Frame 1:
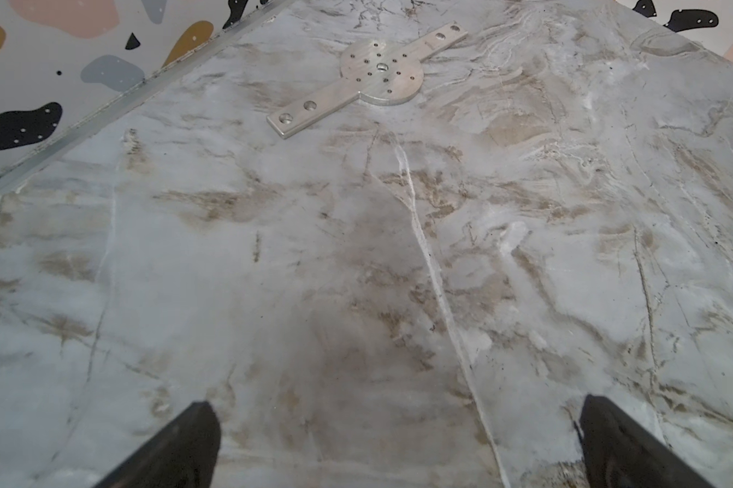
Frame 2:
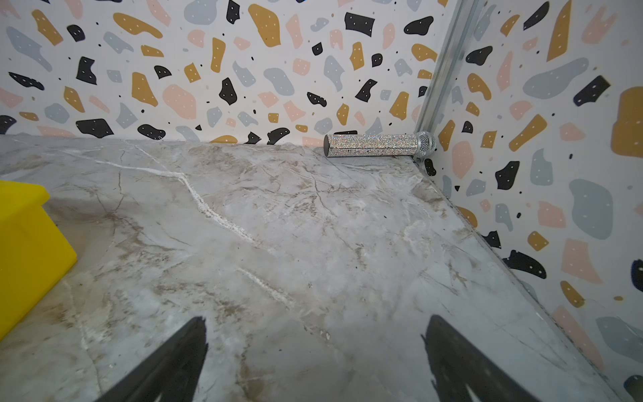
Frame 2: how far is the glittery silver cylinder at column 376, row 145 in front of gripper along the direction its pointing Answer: 13.9 in
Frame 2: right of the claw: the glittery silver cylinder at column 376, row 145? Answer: Yep
